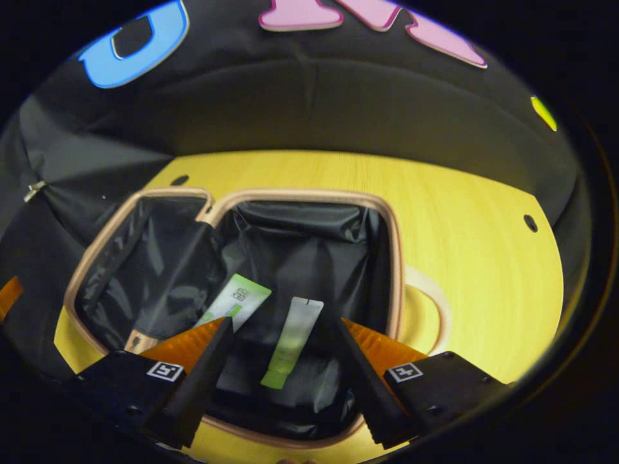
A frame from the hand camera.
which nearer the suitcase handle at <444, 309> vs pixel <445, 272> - The suitcase handle at <444, 309>.
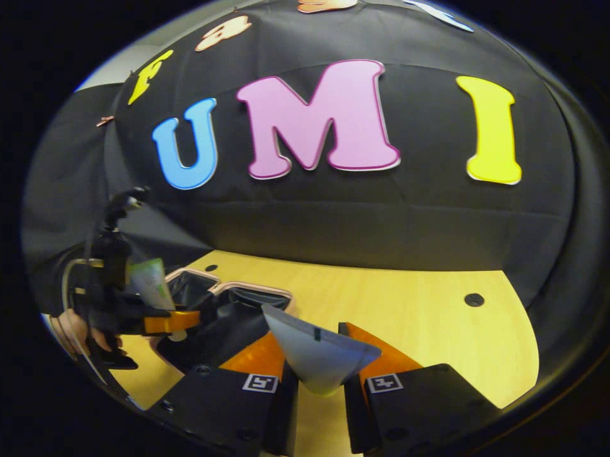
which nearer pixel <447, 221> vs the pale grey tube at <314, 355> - The pale grey tube at <314, 355>.
